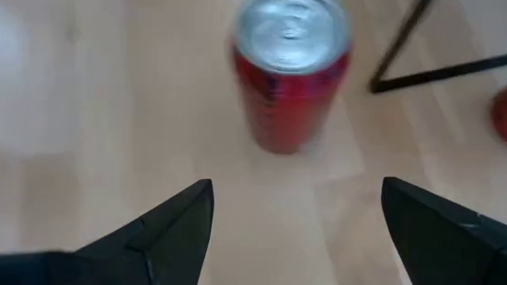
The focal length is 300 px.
how far is the can in front of gripper along the direction its pointing
No need to be exact.
5 cm
Vertically, in the gripper's view, how far is the can from the jaws' center line? No need to be exact.
4 cm up
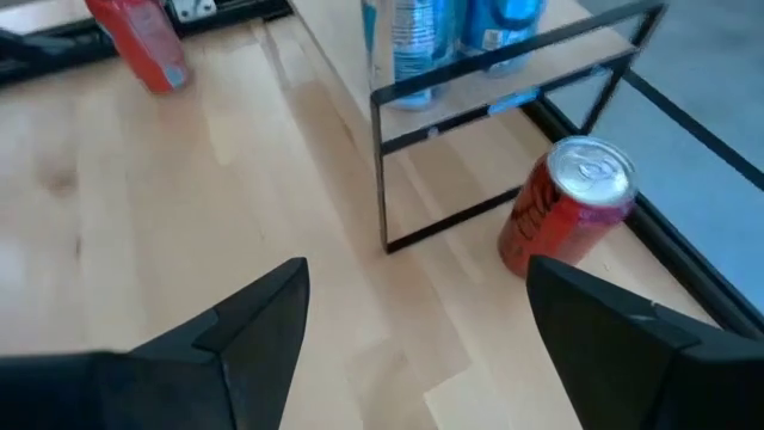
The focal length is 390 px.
how far is the red can in front of gripper along the direction its pointing
No need to be exact.
13 cm
